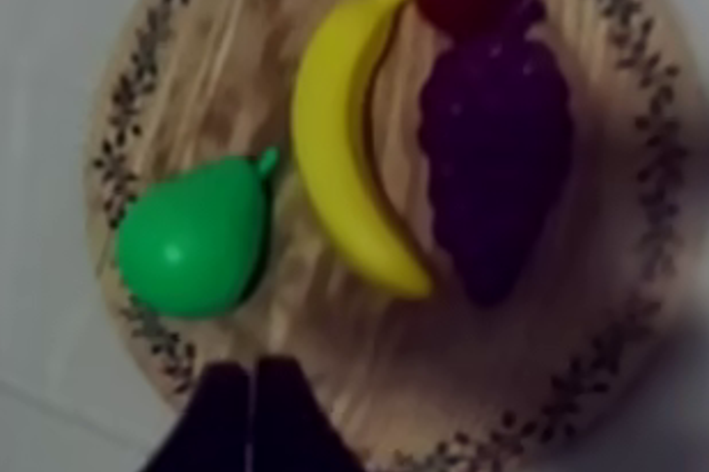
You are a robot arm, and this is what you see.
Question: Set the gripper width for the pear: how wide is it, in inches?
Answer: 2.7

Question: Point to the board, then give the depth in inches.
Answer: column 221, row 51, 18.0 in

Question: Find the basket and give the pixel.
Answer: Not in this picture

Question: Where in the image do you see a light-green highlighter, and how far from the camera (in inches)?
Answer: Not in the image

